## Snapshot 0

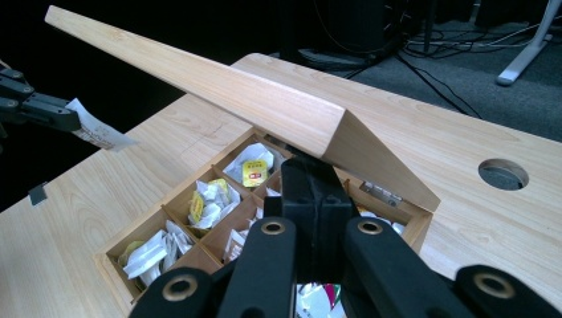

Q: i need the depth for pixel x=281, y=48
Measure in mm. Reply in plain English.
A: The distance from the camera to pixel x=281, y=48 is 1705 mm.
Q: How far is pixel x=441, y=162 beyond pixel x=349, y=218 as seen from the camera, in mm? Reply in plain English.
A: Pixel x=441, y=162 sits deeper in the scene than pixel x=349, y=218, by 294 mm.
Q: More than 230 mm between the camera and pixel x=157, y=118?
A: yep
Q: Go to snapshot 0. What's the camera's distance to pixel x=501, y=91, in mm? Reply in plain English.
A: The distance between the lens and pixel x=501, y=91 is 1397 mm.
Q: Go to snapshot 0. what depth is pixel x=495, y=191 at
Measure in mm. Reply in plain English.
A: Seen from the camera, pixel x=495, y=191 lies at a depth of 329 mm.
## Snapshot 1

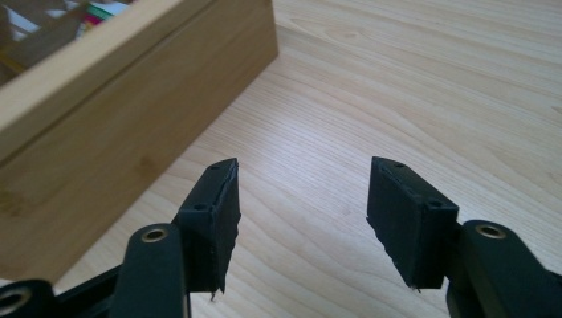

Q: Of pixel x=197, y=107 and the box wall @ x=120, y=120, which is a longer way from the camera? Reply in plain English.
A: Of pixel x=197, y=107 and the box wall @ x=120, y=120, the one farther from the camera is pixel x=197, y=107.
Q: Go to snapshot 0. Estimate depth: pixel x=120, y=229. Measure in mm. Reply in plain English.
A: Relative to the camera, pixel x=120, y=229 sits at a depth of 391 mm.
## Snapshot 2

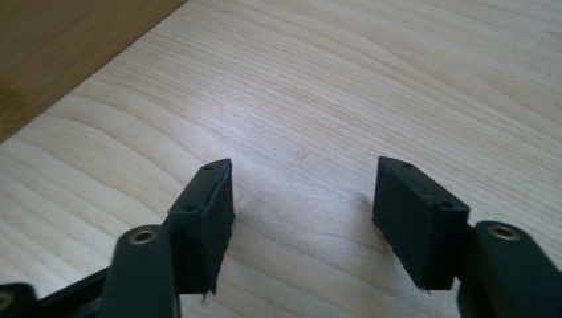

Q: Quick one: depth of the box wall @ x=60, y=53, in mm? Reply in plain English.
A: In this image, the depth of the box wall @ x=60, y=53 is roughly 132 mm.
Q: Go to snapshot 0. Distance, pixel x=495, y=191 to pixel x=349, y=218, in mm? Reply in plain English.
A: As the crow flies, pixel x=495, y=191 to pixel x=349, y=218 is 341 mm.
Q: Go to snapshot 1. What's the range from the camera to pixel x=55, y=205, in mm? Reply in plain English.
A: The camera sees pixel x=55, y=205 at a depth of 146 mm.
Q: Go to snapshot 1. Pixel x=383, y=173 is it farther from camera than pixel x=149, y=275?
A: yep
